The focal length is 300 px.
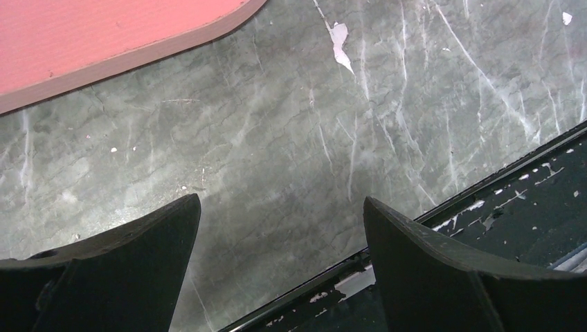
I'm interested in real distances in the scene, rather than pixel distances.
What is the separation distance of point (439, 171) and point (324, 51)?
4.23 inches

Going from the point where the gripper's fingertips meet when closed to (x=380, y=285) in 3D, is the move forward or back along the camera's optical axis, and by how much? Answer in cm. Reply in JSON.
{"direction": "back", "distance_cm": 2.7}

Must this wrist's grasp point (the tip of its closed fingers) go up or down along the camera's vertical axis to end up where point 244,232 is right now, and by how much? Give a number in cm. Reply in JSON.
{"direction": "down", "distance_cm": 2.0}

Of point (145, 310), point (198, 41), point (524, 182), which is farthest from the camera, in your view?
point (524, 182)

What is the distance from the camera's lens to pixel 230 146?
17.7cm

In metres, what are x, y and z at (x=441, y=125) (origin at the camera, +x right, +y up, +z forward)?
(0.099, 0.028, 0.197)

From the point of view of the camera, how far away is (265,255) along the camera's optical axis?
17.4cm

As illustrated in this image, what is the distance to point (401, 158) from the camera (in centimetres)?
19.1

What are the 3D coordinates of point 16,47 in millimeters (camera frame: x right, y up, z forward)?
(-129, 57, 139)

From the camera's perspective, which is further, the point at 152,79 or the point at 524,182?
the point at 524,182

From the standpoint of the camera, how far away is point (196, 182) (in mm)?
172

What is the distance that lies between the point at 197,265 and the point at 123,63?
114mm

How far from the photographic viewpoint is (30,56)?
0.456 ft

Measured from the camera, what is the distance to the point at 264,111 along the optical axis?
182 millimetres

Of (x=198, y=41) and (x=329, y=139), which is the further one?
(x=329, y=139)

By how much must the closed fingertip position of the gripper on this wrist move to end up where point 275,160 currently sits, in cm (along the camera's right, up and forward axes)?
(-0.4, 2.2, 3.1)

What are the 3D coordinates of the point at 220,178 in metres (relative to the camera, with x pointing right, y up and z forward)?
(-0.042, -0.006, 0.174)

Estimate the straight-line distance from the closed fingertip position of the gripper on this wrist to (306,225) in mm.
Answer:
37

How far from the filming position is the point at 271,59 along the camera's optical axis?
0.19 m

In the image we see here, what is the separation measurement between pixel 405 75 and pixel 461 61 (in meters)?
0.04

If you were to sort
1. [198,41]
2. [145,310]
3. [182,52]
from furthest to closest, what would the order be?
[182,52]
[198,41]
[145,310]

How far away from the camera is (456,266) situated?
0.225 ft

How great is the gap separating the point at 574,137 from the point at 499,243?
9.8cm

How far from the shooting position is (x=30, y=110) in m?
0.16

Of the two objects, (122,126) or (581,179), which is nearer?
(122,126)

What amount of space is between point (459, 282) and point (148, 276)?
9.1 cm

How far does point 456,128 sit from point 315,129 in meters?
0.10
